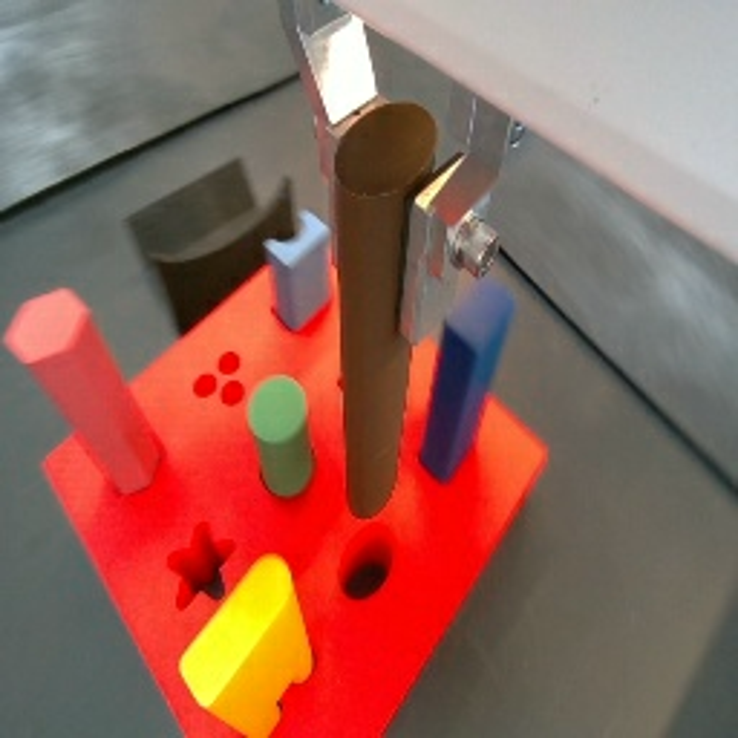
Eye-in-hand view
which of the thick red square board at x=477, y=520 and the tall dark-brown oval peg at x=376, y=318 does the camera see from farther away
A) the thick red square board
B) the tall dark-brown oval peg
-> A
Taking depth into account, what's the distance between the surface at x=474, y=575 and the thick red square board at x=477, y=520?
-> 2.5 cm.
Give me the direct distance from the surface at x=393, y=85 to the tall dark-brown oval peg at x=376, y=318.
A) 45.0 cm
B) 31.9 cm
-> A
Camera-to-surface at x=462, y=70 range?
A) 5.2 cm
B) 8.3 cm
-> B
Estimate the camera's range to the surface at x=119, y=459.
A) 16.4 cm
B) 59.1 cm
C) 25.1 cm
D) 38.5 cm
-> C
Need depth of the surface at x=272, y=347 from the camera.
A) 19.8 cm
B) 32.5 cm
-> B
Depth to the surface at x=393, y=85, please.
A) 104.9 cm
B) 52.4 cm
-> B
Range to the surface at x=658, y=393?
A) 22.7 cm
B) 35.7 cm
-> B
